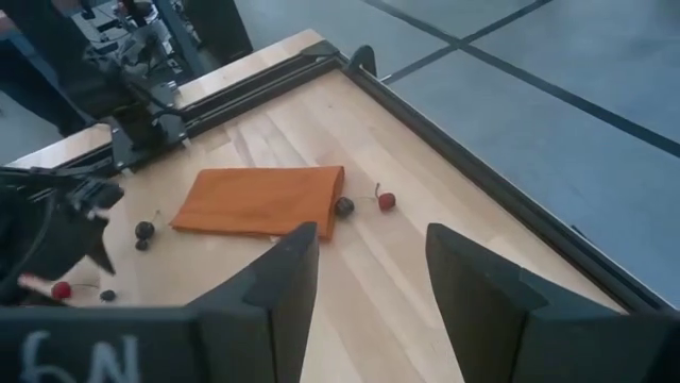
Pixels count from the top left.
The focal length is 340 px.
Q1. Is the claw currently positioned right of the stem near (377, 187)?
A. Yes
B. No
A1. B. No

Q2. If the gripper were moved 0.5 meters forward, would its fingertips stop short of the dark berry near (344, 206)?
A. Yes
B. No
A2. B. No

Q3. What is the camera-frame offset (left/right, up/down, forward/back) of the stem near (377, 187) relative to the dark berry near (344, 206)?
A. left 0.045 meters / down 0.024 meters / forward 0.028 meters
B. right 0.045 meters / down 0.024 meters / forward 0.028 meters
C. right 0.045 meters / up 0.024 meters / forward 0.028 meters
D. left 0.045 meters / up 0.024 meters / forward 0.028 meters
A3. C. right 0.045 meters / up 0.024 meters / forward 0.028 meters

